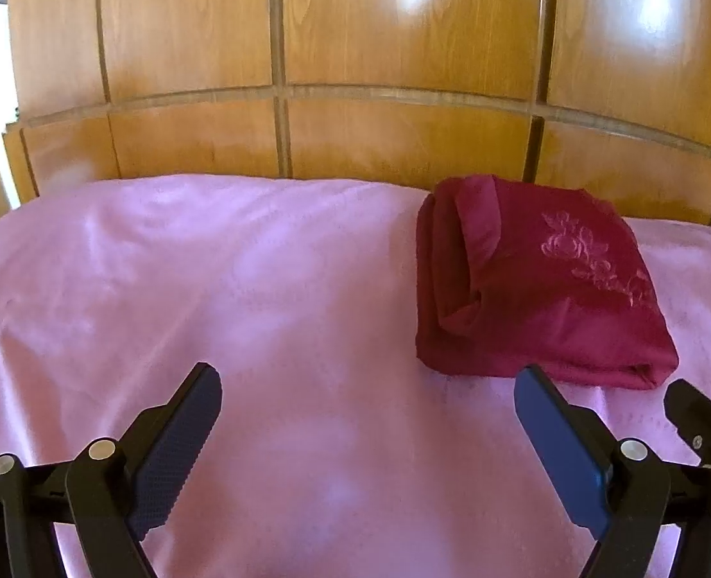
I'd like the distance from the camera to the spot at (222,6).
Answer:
47.5 cm.
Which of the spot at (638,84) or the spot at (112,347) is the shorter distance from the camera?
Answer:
The spot at (112,347).
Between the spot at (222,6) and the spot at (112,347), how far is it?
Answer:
51.3 cm.
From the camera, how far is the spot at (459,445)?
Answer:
23.8 cm.
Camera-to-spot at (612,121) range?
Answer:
45.8 cm.
